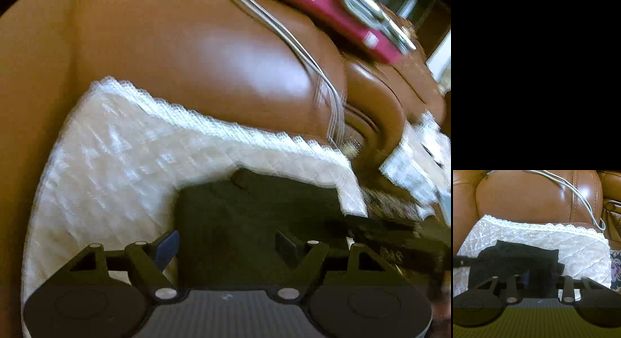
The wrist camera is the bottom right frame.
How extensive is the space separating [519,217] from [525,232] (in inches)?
3.09

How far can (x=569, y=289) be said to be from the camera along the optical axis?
7.0cm

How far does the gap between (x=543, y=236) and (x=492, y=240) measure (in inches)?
6.84

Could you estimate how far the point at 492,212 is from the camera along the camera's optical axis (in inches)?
13.28

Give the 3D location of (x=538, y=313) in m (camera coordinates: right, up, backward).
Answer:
(0.001, -0.033, -0.047)

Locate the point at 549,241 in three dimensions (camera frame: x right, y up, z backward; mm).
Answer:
(29, 30, -229)

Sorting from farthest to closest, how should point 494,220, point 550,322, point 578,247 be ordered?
point 494,220 > point 578,247 > point 550,322

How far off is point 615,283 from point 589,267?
511 millimetres

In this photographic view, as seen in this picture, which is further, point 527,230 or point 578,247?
point 527,230

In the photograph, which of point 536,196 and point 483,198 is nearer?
point 536,196

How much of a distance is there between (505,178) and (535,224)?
9.63 inches

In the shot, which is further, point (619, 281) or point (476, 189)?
point (619, 281)

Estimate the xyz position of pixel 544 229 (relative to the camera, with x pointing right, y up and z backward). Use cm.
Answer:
(2.0, 6.8, -25.8)

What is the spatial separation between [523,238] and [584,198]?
0.697 ft

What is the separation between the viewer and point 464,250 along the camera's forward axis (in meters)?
0.271

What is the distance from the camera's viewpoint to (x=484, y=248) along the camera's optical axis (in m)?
0.288

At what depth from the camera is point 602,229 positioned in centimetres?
24.4

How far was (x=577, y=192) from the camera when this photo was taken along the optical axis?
0.217 m

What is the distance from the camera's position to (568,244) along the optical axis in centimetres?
20.8

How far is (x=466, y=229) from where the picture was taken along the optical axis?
0.332 m

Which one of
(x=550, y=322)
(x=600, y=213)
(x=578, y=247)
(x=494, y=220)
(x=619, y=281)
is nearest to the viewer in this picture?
(x=550, y=322)

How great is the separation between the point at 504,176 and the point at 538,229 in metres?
0.284

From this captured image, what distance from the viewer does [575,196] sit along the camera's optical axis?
226 mm
